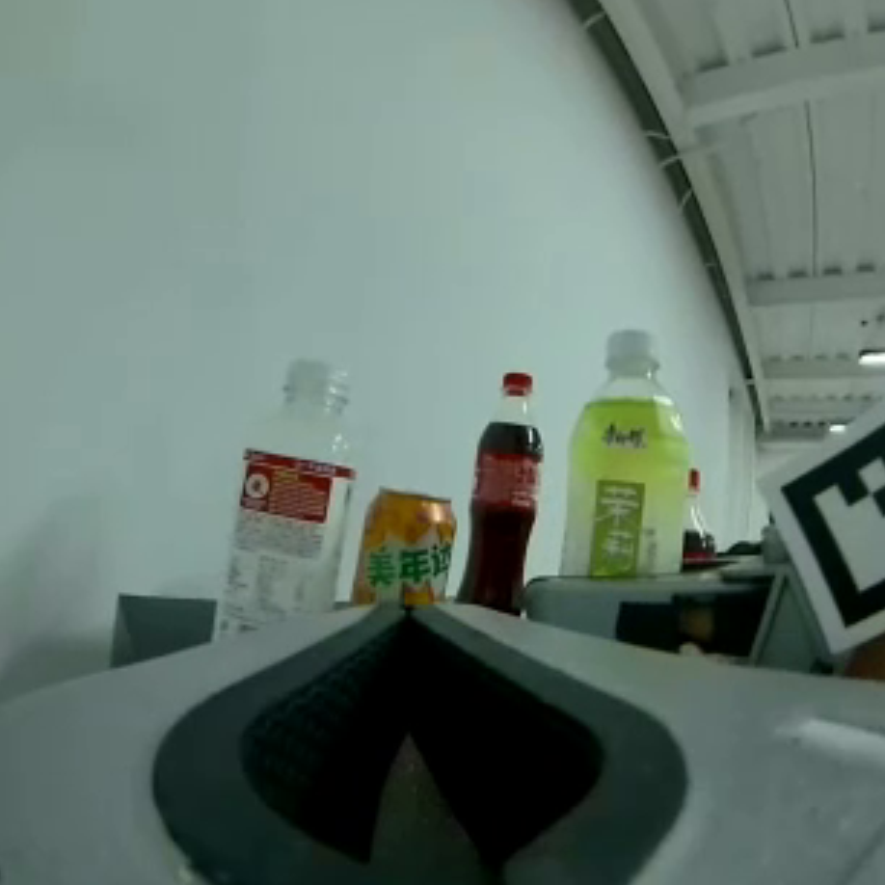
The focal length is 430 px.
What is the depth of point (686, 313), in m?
1.86
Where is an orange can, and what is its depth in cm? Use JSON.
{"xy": [409, 542], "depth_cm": 27.9}
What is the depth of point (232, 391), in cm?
41.0
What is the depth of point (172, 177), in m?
0.36
